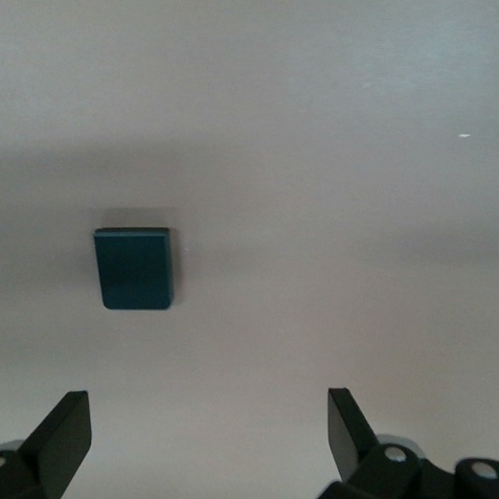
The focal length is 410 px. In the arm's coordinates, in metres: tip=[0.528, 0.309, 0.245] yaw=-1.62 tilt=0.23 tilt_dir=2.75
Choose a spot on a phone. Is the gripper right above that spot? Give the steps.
Phone: at (136, 269)
Spot straight below the gripper: (241, 230)
Offset right in the image ≈ -0.100 m
Offset up in the image ≈ -0.035 m
Image right, in the arm's axes = (cos(yaw), sin(yaw)) = (cos(-1.62), sin(-1.62)) = (-0.049, -0.999)
Image up, in the arm's axes = (-sin(yaw), cos(yaw)) = (0.999, -0.049)
Move = offset right * image right + offset up * image up = -0.100 * (-0.049, -0.999) + (-0.035) * (0.999, -0.049) = (-0.030, 0.102) m
Target = tip + move = (0.528, 0.309) + (-0.030, 0.102) = (0.498, 0.411) m
Distance to move = sqrt((-0.030)^2 + 0.102^2) = 0.106 m
Lined up (within 0.02 m)? 0.106 >= 0.02, so no
